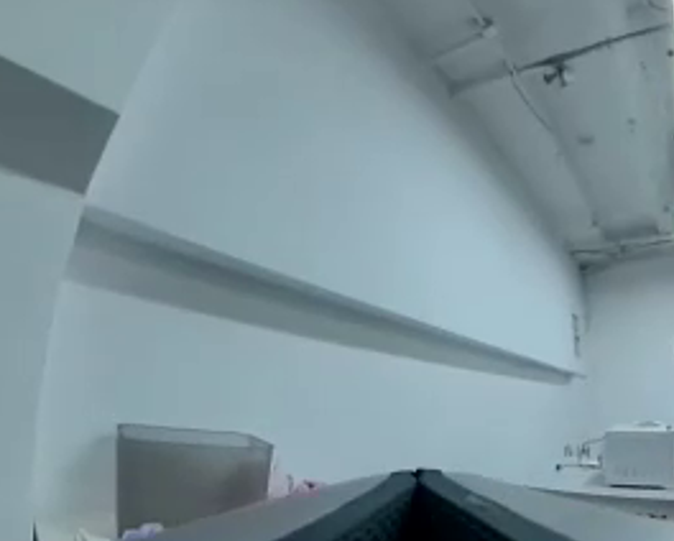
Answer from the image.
[request] I'd like the distance from the camera to the point at (442, 460).
[reply] Approx. 1.92 m
[request] I'd like the distance from the camera to the point at (141, 333).
[reply] Approx. 1.01 m
[request] I'd like the distance from the camera to the point at (608, 62).
[reply] Approx. 1.85 m
[request] I'd like the distance from the camera to the point at (98, 251).
[reply] Approx. 0.96 m
[request] I'd like the distance from the camera to the point at (598, 139).
[reply] Approx. 2.48 m
